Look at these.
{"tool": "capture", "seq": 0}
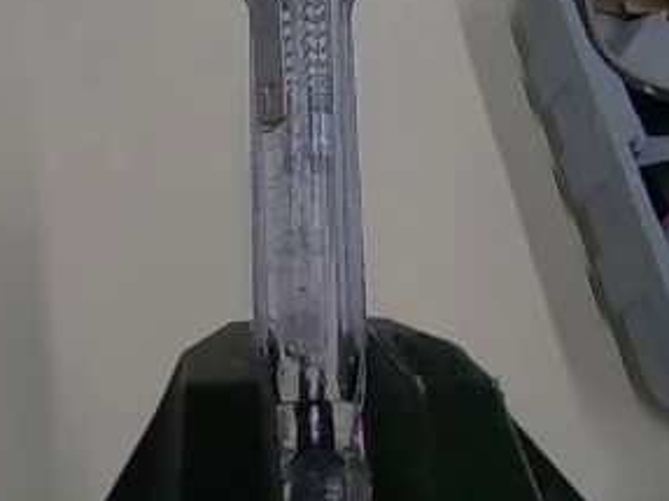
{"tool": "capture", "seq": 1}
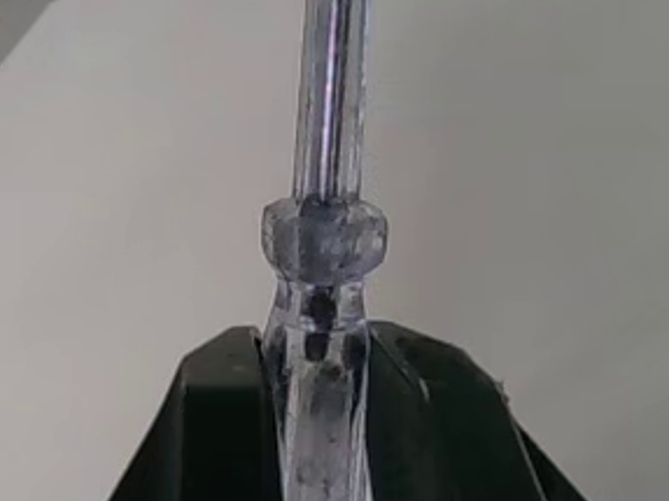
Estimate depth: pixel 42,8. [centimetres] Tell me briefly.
It's 18.8 cm away.
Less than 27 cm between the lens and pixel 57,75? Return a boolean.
true
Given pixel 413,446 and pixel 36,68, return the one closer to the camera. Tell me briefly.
Pixel 413,446 is nearer the lens.
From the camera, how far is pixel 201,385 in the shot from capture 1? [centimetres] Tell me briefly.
It's roughly 8.2 cm from the lens.
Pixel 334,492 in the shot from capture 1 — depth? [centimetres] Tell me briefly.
Pixel 334,492 in the shot from capture 1 sits about 10.1 cm away.
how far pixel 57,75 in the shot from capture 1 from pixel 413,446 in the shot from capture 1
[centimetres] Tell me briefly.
Somewhere around 13.9 cm.
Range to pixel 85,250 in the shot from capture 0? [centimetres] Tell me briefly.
17.1 cm from the camera.
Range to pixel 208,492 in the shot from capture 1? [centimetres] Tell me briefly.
Approximately 6.8 cm.
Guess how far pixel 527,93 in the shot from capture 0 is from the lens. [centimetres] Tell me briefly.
Estimated at 21.8 cm.
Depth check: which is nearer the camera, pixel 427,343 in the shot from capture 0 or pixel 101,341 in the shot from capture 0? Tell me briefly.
Pixel 427,343 in the shot from capture 0 is nearer.
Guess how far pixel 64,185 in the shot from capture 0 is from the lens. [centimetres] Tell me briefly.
Estimated at 17.7 cm.
